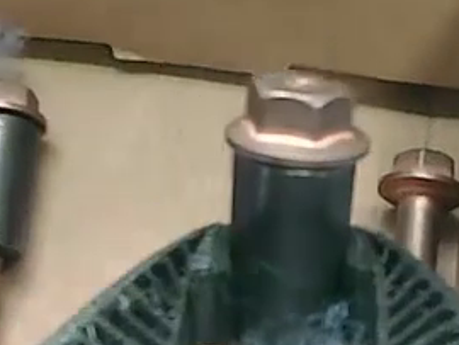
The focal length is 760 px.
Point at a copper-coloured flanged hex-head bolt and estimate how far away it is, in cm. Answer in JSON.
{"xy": [2, 121], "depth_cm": 18.9}
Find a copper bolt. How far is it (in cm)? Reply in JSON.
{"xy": [422, 186], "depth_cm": 17.5}
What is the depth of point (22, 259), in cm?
18.8
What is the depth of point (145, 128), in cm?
20.4
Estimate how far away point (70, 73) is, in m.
0.215
